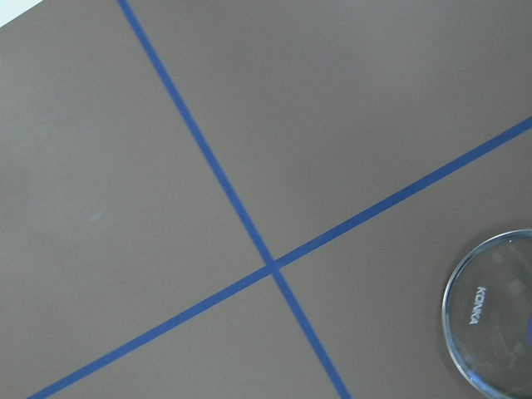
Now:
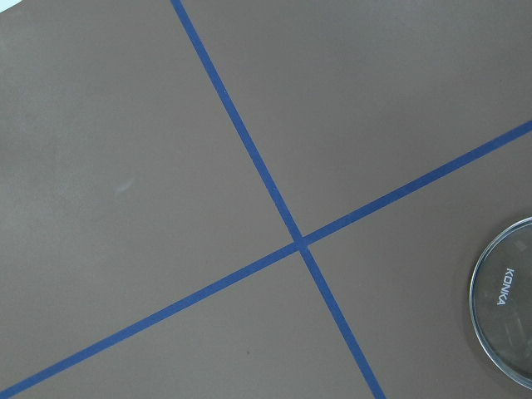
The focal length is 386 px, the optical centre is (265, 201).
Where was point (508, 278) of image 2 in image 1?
[479, 297]
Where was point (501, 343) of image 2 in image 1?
[475, 360]
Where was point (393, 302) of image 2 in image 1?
[366, 322]
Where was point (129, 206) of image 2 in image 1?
[102, 235]
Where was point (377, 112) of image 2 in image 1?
[345, 132]
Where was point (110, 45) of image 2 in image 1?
[75, 74]
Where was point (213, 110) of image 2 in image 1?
[180, 136]
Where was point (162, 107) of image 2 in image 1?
[130, 135]
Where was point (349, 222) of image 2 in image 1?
[320, 244]
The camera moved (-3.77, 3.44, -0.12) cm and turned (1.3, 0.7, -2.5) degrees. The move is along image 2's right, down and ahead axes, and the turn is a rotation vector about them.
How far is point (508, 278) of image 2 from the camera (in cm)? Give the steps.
Match in image 1: (479, 297)
Lens distortion: small
With the camera's turn undone = (479, 297) rotated by (-1.3, -0.7, 2.5) degrees = (470, 315)
Disparity in x = 470 - 508 = -38 px
Pixels from centre = 470 - 265 = 205 px
Depth = (focal length * move right - pixels from centre * move ahead) / disparity = (386 * (-3.77) - 205 * (-0.12)) / (-38) = (-1455.22 - (-24.6)) / (-38) = -1430.62 / (-38) = 37.6 cm
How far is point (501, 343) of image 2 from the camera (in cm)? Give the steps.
Match in image 1: (475, 360)
Lens distortion: small
With the camera's turn undone = (475, 360) rotated by (-1.3, -0.7, 2.5) degrees = (464, 378)
Disparity in x = 464 - 501 = -37 px
Pixels from centre = 464 - 265 = 199 px
Depth = (focal length * move right - pixels from centre * move ahead) / disparity = (386 * (-3.77) - 199 * (-0.12)) / (-37) = (-1455.22 - (-23.88)) / (-37) = -1431.34 / (-37) = 38.7 cm
